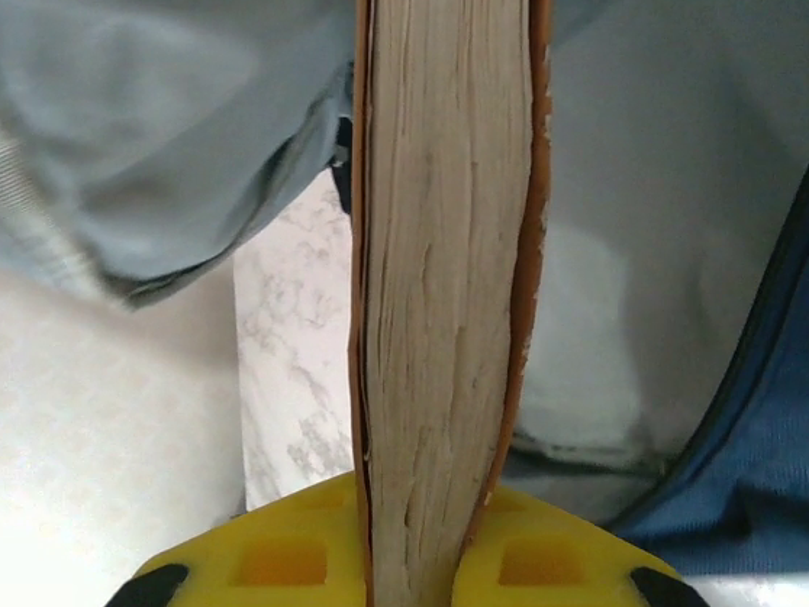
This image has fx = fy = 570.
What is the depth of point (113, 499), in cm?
73.1
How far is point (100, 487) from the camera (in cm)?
72.3
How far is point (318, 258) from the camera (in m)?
0.537
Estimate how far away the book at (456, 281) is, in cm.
5.6
